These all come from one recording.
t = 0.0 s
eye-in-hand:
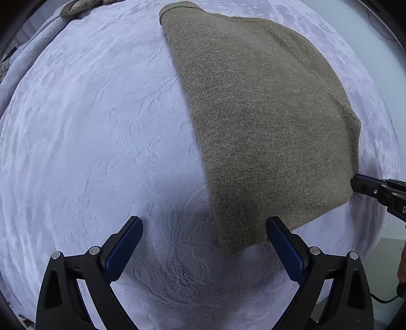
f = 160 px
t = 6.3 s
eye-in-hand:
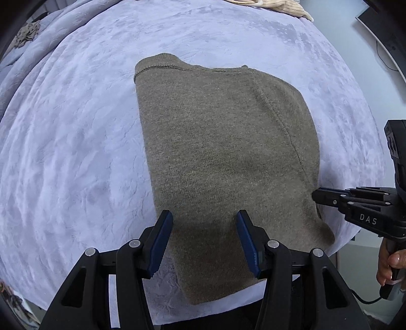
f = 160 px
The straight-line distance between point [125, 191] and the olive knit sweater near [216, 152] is 0.104 meters.
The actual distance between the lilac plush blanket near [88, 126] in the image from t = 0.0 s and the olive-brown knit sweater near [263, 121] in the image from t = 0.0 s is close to 0.182 meters.
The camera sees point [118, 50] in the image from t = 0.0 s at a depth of 0.148 meters.
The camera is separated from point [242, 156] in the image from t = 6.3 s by 0.141 meters.
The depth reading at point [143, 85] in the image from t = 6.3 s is 0.148 meters.
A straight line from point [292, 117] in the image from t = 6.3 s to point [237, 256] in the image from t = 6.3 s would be 0.168 meters long.
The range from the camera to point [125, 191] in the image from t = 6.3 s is 0.155 meters.
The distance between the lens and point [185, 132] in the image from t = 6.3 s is 0.136 meters.
